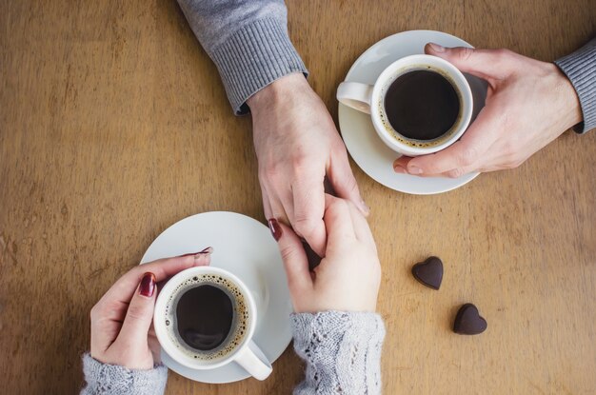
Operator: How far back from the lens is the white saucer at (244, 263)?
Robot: 0.722 m
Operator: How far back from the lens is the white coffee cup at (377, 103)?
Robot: 0.705 m
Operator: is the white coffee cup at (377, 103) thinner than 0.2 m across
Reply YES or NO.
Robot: YES
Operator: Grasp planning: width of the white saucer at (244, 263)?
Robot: 0.142 m
